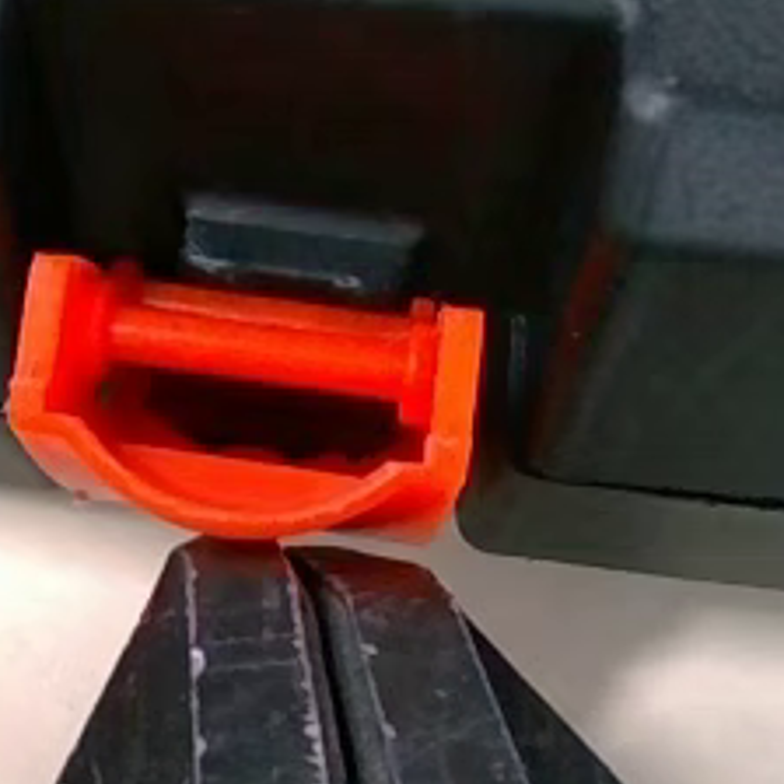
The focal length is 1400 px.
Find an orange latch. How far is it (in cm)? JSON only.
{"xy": [173, 435], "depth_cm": 8.8}
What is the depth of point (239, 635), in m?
0.08
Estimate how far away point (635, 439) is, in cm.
7.5
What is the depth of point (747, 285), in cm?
6.0
